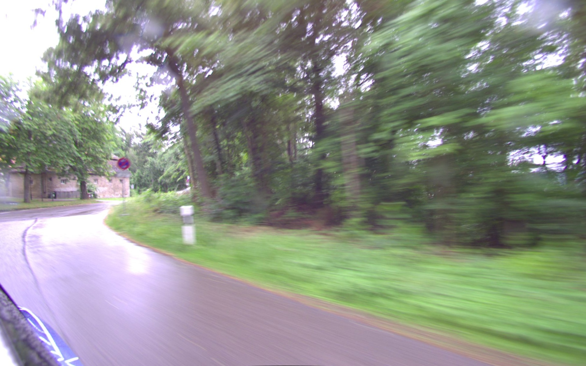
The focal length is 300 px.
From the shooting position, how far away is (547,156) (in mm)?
13356

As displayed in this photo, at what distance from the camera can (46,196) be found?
43506 millimetres

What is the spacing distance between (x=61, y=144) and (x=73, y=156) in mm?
4630

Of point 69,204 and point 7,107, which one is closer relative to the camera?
point 7,107

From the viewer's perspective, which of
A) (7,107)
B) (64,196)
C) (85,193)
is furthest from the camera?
(64,196)

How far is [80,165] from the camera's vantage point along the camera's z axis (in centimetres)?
4119

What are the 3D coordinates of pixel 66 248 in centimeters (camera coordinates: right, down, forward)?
(-628, 182, 863)

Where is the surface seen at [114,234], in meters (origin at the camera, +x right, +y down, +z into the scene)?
(-6.56, 1.93, 11.50)

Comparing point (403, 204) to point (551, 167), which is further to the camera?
point (403, 204)

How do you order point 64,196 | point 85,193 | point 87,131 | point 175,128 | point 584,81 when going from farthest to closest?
point 64,196 > point 85,193 > point 87,131 > point 175,128 > point 584,81

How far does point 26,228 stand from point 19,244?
7299 mm

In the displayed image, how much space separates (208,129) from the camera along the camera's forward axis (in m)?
17.0

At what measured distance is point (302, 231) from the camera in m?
11.6

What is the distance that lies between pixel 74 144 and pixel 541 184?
145ft

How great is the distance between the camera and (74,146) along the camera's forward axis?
40939 mm

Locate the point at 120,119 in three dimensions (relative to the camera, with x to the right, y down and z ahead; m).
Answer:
(-11.44, -4.14, 20.74)

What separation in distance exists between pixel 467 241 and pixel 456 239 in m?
0.94

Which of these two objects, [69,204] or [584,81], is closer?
[584,81]

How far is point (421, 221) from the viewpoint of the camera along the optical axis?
10050mm

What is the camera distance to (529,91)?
224 inches

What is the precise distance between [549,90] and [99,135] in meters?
50.4

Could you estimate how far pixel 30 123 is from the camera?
1280 inches

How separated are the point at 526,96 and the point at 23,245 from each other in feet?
45.0
